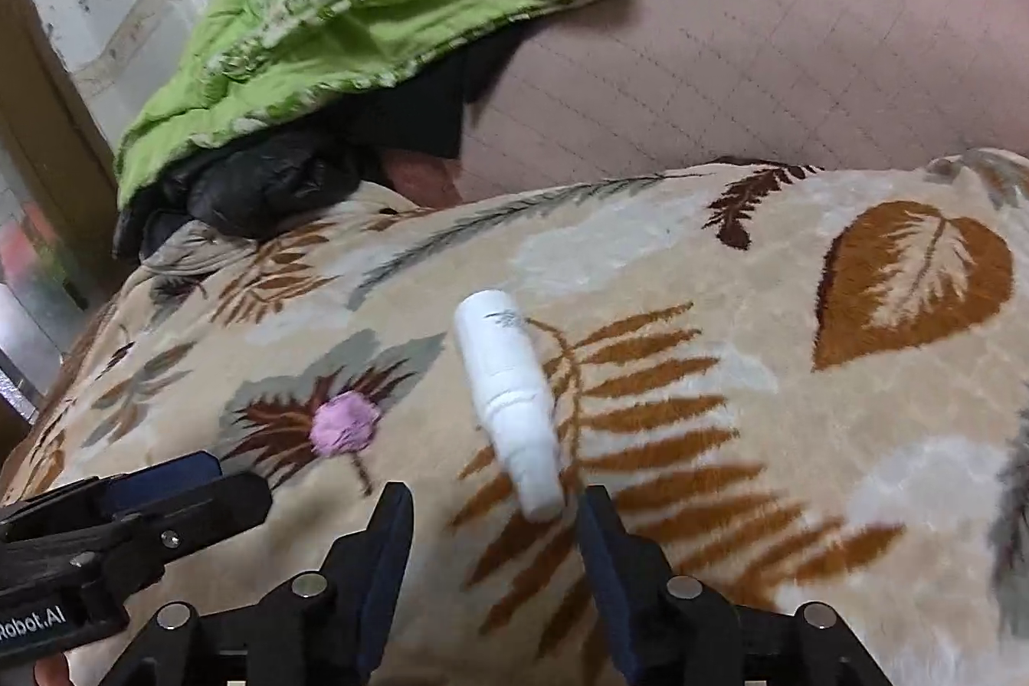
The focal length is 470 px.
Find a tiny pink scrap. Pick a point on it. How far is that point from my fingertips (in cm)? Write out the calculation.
Where the fingertips would meet: at (496, 503), depth ≈ 12.9 cm
Tiny pink scrap: at (345, 424), depth ≈ 19.9 cm
Ahead = object depth - fingertip depth = 19.9 - 12.9 = 7.0 cm
Right of the fingertips ≈ -6.5 cm
Down from the fingertips ≈ -1.4 cm
Straight-line distance = sqrt(ahead^2 + right^2 + down^2) = sqrt(7.0^2 + (-6.5)^2 + (-1.4)^2) = 9.7 cm
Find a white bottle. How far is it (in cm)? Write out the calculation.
Position in the image: (511, 395)
Edges: (478, 418), (551, 394)
Apparent size = sqrt((551 - 478)^2 + (418 - 394)^2) = 77 px
True size ≈ 2.8 cm
Depth = focal length * true size / apparent size = 470 * 2.8 / 77 = 17.1 cm
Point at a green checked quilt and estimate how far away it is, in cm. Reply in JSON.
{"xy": [341, 8], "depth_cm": 28.2}
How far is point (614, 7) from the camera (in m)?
0.261
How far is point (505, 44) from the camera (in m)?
0.303
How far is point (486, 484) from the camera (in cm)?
17.2
